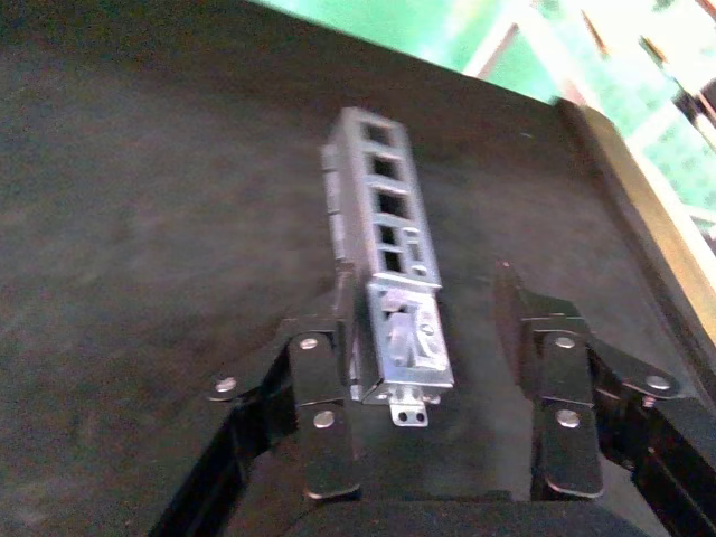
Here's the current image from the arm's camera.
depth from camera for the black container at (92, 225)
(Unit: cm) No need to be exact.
about 17 cm
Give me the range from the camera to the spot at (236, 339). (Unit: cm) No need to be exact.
about 17 cm
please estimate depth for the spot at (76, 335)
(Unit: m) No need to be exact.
about 0.15 m
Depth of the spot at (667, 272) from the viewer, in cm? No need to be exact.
about 29 cm
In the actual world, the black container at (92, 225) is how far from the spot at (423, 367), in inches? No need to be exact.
about 5 in
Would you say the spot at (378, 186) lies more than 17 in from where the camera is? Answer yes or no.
no
